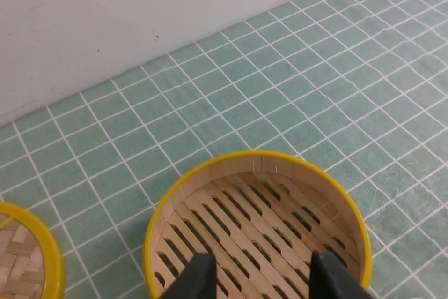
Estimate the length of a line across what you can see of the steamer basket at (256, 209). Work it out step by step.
Real size ≈ 22.1 cm
Opposite edges: (145, 244), (368, 241)
Apparent size = √((368 − 145)² + (244 − 241)²) = 223 px
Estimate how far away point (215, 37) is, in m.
0.691
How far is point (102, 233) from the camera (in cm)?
49.4
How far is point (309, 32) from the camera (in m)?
0.697
